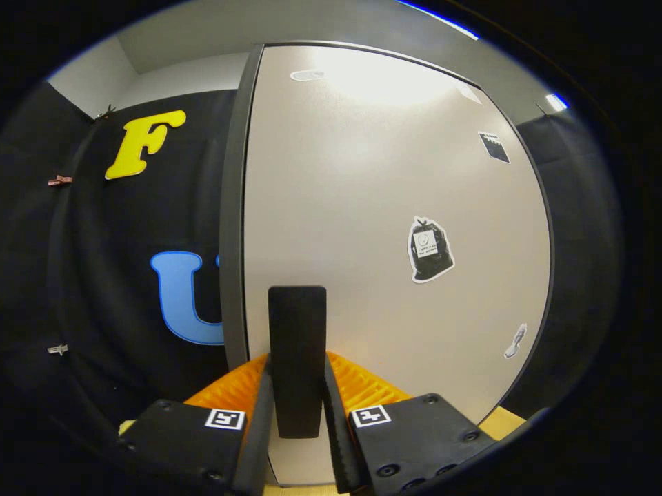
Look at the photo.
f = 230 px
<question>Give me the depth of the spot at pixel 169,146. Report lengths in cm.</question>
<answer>The z-distance from the camera to the spot at pixel 169,146 is 50 centimetres.</answer>
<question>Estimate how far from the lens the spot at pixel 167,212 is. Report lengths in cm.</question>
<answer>In this image, the depth of the spot at pixel 167,212 is roughly 49 centimetres.</answer>
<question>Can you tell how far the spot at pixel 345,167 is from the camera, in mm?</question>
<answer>The spot at pixel 345,167 lies at roughly 155 millimetres from the camera.</answer>
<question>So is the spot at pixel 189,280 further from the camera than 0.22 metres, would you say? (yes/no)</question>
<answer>Yes.</answer>
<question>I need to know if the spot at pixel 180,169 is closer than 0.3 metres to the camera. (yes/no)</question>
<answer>No.</answer>
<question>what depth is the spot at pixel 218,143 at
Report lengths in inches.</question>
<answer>The camera is separated from the spot at pixel 218,143 by 22 inches.</answer>
